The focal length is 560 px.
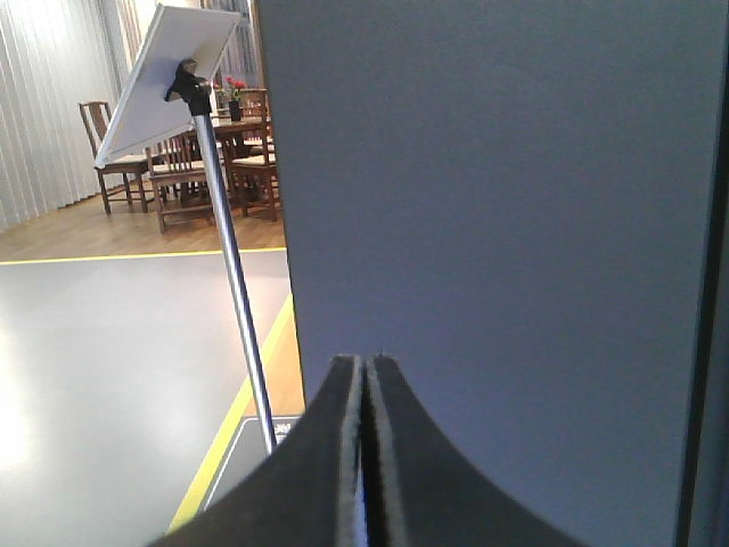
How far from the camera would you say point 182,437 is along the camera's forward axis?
1847 mm

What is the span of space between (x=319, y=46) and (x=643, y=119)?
26.2 centimetres

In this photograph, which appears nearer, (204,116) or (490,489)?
(490,489)

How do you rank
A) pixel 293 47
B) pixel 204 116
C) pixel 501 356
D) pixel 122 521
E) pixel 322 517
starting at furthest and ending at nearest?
pixel 122 521 > pixel 204 116 > pixel 501 356 > pixel 293 47 > pixel 322 517

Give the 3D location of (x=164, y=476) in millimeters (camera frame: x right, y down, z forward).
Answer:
(-587, 643, 1665)

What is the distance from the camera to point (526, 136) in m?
0.47

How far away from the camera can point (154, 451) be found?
1789 millimetres

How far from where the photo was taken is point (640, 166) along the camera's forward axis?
0.47 meters

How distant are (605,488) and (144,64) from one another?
69.2 cm

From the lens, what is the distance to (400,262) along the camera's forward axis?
0.51 m

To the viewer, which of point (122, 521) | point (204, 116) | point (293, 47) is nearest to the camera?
point (293, 47)

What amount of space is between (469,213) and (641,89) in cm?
16.2

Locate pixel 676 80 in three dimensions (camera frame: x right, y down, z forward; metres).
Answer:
(0.239, -0.136, 0.442)

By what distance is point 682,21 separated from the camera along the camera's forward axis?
1.402 feet

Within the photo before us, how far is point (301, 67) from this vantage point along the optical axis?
456 mm

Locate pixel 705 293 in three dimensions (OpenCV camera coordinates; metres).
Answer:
(0.295, 0.032, 0.498)

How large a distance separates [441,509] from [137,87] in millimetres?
728

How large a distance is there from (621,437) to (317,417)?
1.791ft

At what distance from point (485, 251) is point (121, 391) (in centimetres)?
205.1

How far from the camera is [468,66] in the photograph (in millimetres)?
451

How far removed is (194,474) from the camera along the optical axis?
1653 mm

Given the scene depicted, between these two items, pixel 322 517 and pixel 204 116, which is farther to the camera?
pixel 204 116

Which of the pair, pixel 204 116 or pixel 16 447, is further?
pixel 16 447
